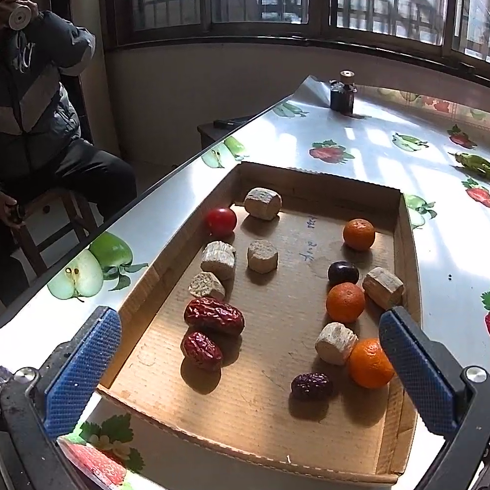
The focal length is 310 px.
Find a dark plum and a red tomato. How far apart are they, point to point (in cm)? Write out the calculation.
Dark plum: at (343, 272), depth ≈ 24.7 cm
Red tomato: at (221, 221), depth ≈ 30.1 cm
Offset across the image ≈ 11.5 cm
Depth offset = 30.1 − 24.7 = 5.4 cm
Distance = √(offset across the image² + depth offset²) = √(11.5² + 5.4²) = 12.7 cm
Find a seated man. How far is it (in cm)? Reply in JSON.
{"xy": [13, 131], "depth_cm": 70.4}
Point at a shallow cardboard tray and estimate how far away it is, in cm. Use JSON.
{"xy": [350, 430], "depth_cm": 15.7}
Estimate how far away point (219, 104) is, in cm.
154.9
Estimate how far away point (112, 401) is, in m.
0.148
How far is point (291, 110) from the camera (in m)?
0.628
